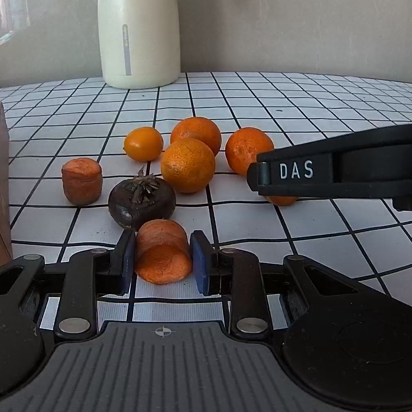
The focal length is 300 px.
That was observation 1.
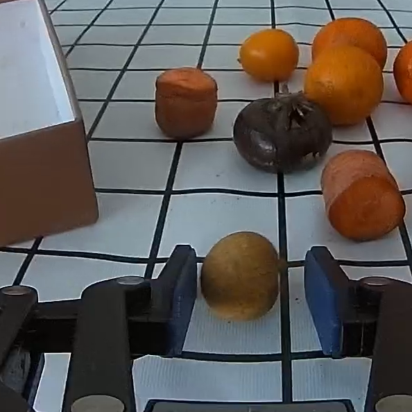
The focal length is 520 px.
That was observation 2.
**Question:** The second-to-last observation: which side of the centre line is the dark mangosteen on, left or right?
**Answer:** left

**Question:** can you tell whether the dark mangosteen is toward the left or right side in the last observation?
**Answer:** right

